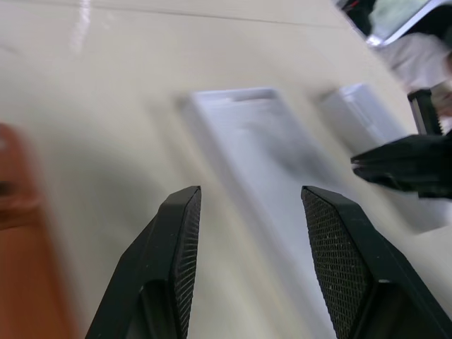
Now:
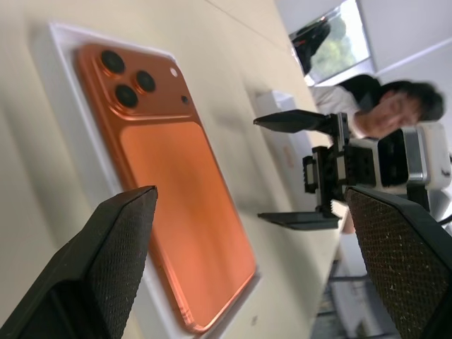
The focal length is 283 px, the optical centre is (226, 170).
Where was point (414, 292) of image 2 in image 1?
on the gripper
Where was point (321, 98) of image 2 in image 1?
[398, 57]
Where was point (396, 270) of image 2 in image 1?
on the gripper
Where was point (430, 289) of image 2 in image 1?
on the gripper
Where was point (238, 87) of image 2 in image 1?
[297, 100]
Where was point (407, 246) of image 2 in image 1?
on the gripper
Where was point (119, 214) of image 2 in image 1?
on the gripper
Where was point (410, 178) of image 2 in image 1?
out of view
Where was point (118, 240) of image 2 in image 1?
on the gripper
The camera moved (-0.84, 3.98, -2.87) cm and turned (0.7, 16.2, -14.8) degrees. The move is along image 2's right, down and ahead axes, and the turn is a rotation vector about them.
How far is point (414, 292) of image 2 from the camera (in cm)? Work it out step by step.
In image 1: it moves with the camera, so can't triangulate
Depth by eye ≈ 6.5 cm
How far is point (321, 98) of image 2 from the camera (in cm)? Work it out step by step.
In image 1: (398, 57)
Lens distortion: small
Corrected for the turn = (398, 57) rotated by (-0.7, -16.2, 14.8) degrees = (321, 107)
Disparity in y = 107 - 98 = 9 px, too small to triangulate
Depth by eye ≈ 102.7 cm
